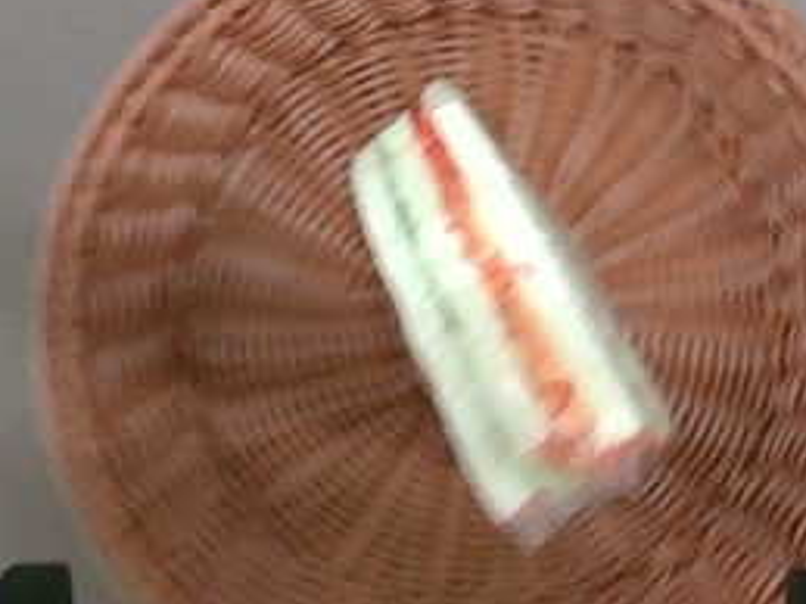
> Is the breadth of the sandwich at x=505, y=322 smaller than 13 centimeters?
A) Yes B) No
A
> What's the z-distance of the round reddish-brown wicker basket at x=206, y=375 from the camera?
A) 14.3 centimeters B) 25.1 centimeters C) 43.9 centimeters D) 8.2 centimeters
C
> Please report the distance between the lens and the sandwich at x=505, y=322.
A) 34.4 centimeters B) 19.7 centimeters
A
